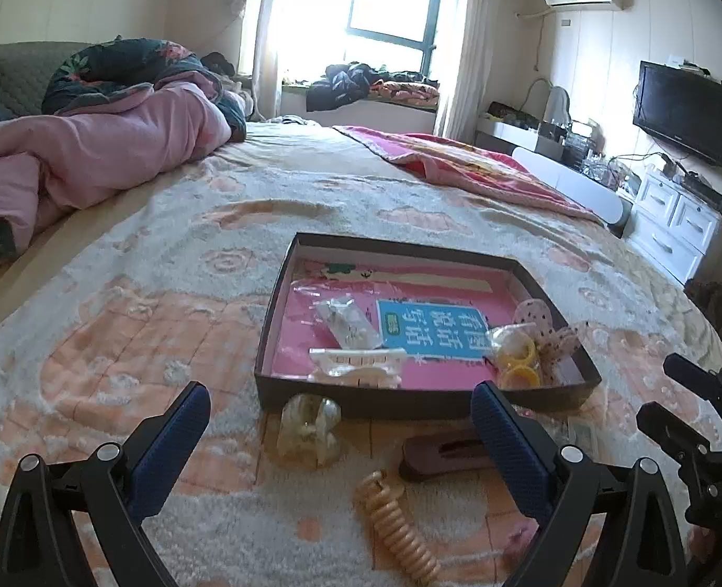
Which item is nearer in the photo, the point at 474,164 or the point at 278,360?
the point at 278,360

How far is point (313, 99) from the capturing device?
7.661 feet

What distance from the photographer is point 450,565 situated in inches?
5.22

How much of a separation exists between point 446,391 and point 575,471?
15.0cm

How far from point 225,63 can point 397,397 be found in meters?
2.771

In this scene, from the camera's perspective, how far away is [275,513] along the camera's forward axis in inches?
5.88

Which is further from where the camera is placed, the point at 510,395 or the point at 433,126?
the point at 433,126

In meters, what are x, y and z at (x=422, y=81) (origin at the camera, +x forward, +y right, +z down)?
(2.546, 0.622, -2.001)

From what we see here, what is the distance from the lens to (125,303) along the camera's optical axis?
273 millimetres

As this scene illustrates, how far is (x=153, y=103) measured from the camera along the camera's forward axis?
1.752ft

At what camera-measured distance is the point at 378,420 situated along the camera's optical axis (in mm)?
221

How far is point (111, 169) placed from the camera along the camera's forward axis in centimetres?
45.2

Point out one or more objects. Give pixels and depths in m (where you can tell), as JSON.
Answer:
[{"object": "small clear bag", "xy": [347, 323]}, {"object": "pink floor", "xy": [437, 373], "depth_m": 0.268}, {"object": "white hair clip", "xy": [358, 365], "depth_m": 0.226}, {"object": "TV", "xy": [685, 111]}, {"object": "pink quilt", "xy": [67, 158]}, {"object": "bedspread", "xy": [130, 341], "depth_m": 0.238}]

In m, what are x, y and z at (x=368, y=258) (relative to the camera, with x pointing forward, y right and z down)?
(0.400, 0.009, -0.043)

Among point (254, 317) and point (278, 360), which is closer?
point (278, 360)

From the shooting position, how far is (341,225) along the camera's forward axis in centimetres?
49.8

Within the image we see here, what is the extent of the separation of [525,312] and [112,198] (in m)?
0.715

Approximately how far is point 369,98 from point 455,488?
9.479 ft
